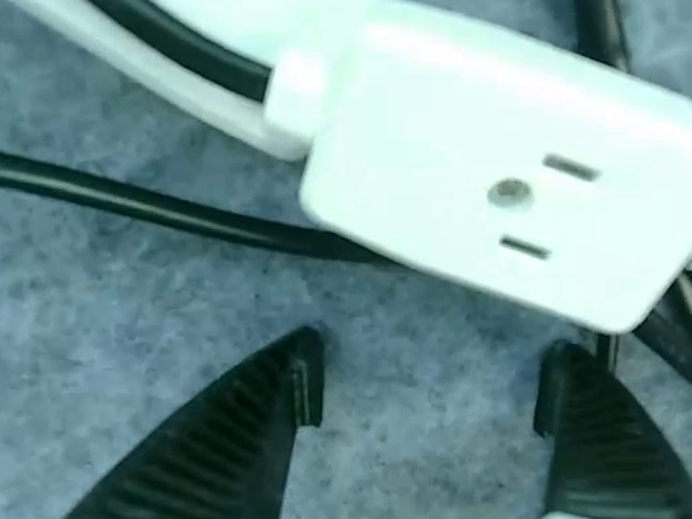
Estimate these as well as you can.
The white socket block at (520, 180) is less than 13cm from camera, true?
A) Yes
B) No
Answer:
A
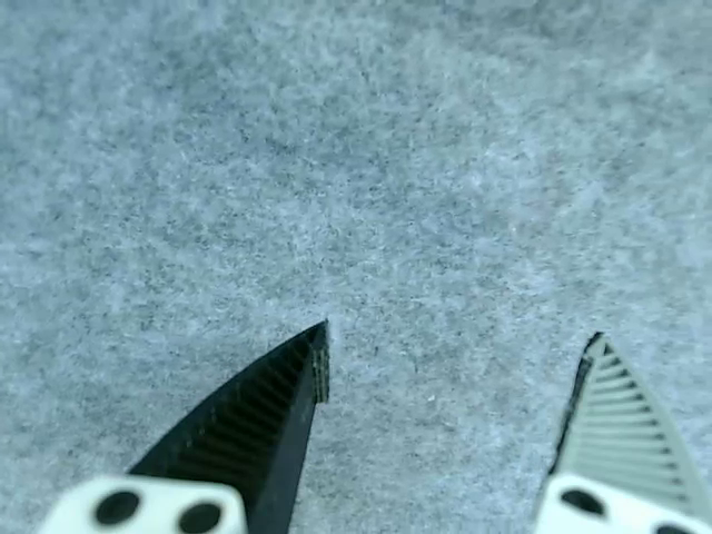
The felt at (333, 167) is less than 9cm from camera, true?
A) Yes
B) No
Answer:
B
